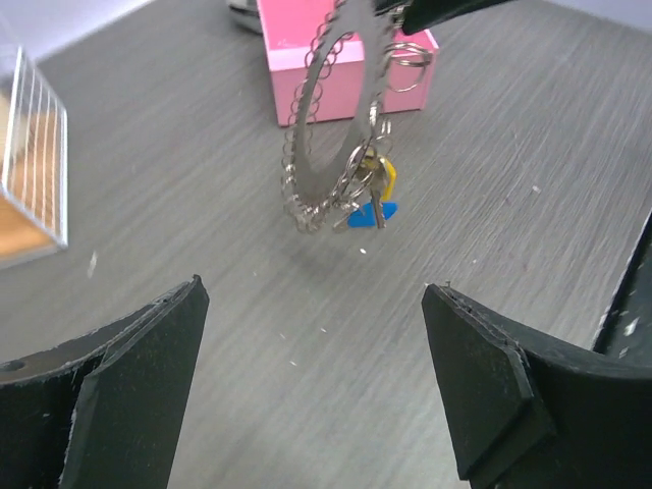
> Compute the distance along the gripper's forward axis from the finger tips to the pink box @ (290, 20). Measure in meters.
Close to 0.439 m.
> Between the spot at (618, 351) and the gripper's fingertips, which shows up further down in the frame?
The spot at (618, 351) is further down in the frame.
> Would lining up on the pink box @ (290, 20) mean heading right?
no
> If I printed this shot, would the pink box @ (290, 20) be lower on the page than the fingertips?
No.
